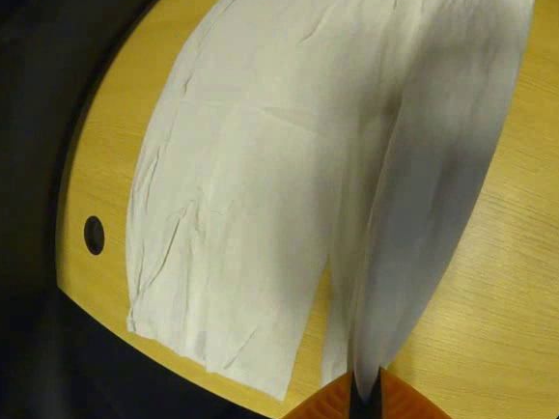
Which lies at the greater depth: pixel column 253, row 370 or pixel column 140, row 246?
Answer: pixel column 140, row 246
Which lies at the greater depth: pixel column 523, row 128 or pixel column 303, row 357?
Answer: pixel column 303, row 357
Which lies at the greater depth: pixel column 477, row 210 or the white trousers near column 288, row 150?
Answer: the white trousers near column 288, row 150
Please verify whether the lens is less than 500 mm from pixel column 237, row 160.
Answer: yep
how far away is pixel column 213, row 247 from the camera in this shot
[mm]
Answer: 262 mm
